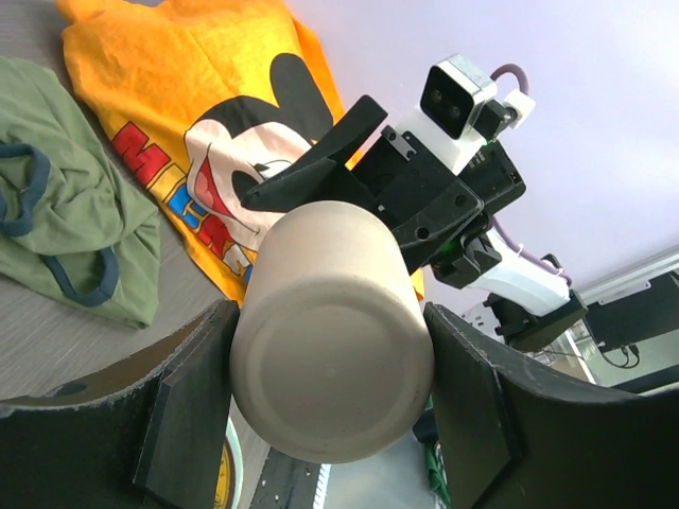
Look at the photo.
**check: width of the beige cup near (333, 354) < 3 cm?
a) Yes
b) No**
b) No

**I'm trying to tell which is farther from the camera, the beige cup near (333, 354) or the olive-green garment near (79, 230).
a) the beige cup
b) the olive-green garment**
b) the olive-green garment

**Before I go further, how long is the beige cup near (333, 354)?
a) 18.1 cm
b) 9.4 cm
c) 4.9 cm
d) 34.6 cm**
b) 9.4 cm

